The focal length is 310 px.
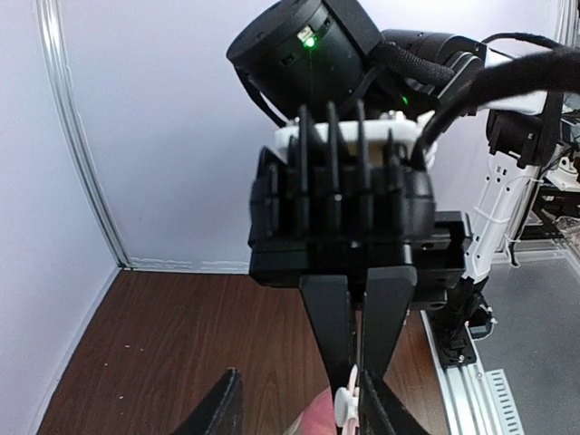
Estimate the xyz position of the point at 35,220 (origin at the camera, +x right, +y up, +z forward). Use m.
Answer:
(-0.514, 0.012, 0.446)

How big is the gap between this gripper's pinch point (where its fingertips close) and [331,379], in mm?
25

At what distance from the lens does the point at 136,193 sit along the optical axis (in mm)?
631

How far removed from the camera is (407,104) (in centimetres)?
17.4

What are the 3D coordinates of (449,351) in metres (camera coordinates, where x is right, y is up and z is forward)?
(0.265, -0.218, 0.459)

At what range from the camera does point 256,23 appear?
0.144m

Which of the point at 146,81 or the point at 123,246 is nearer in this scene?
the point at 146,81

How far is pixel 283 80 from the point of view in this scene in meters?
0.133

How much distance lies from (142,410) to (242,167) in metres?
0.489

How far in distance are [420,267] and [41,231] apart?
65.5cm

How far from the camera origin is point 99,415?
37.7 centimetres

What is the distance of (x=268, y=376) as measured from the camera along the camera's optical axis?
462 mm

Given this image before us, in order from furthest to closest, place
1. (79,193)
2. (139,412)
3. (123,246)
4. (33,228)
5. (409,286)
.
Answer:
(123,246)
(79,193)
(33,228)
(139,412)
(409,286)

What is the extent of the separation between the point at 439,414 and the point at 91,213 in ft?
2.717

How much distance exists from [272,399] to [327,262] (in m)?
0.402

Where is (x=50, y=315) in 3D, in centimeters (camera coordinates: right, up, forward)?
(-50.2, -18.1, 46.0)

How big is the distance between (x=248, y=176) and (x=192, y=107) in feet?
0.585

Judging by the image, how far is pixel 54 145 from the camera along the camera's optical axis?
0.494m

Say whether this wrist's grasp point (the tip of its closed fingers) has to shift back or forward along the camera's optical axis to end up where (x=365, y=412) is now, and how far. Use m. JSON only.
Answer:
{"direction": "back", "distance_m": 0.018}

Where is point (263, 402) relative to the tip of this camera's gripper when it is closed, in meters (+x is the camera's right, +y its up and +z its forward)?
(-0.055, -0.224, 0.330)

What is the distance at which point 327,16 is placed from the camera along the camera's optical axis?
4.96 inches

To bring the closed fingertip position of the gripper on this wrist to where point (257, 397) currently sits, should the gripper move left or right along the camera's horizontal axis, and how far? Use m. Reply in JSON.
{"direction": "left", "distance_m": 0.064}

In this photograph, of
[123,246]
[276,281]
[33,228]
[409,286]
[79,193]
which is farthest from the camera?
[123,246]

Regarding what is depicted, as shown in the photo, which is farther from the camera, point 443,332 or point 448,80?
point 443,332

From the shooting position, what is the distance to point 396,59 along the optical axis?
145 mm

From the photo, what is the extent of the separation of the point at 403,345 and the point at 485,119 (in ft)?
1.537

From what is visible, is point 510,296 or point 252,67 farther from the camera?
point 510,296
